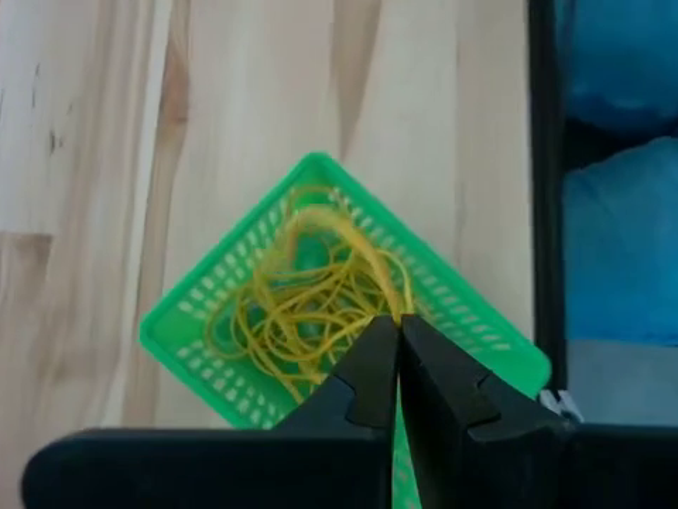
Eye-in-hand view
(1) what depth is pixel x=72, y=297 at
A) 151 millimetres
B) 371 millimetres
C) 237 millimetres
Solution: C)
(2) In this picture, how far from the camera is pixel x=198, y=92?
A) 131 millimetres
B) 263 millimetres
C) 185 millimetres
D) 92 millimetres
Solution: B)
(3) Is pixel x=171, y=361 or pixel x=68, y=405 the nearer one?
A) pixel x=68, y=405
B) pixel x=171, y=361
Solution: B)
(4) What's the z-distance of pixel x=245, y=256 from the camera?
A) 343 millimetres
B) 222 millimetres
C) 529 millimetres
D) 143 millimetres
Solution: B)
